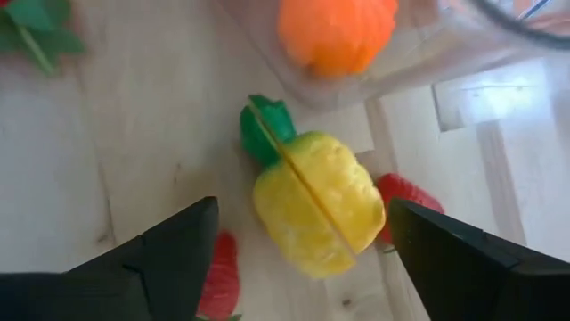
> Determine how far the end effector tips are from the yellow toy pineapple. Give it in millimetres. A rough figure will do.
5 millimeters
